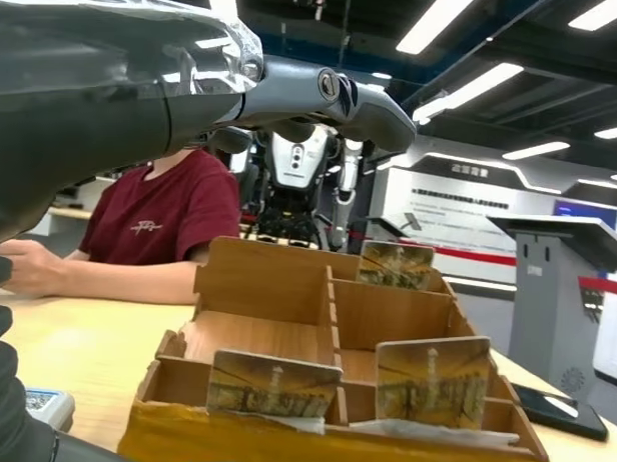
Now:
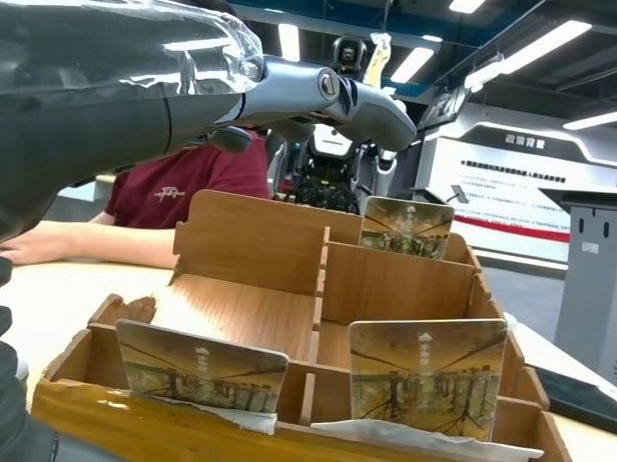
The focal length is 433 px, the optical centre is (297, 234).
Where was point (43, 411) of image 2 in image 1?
[138, 428]
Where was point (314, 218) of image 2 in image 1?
[315, 258]
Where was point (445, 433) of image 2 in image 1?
[447, 426]
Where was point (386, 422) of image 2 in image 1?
[403, 420]
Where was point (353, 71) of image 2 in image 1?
hidden
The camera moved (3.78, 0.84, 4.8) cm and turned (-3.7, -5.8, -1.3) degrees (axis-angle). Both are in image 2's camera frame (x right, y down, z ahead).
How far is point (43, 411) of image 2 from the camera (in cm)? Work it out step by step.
Match in image 1: (138, 428)
Lens distortion: small
Without the rotation = (138, 428) rotated by (3.7, 5.8, 1.3) degrees = (186, 387)
Parallax in x = 186 - 43 = 143 px
Pixels from centre = 186 - 297 = -111 px
Depth = (focal length × move right - pixels from centre × move ahead) / parallax = (433 × 3.78 - (-111) × 4.8) / 143 = (1636.74 - (-532.8)) / 143 = 2169.54 / 143 = 15.2 cm
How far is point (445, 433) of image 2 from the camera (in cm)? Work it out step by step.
Match in image 1: (447, 426)
Lens distortion: small
Without the rotation = (447, 426) rotated by (3.7, 5.8, 1.3) degrees = (489, 404)
Parallax in x = 489 - 445 = 44 px
Pixels from centre = 489 - 297 = 192 px
Depth = (focal length × move right - pixels from centre × move ahead) / parallax = (433 × 3.78 - 192 × 4.8) / 44 = (1636.74 - 921.6) / 44 = 715.14 / 44 = 16.3 cm
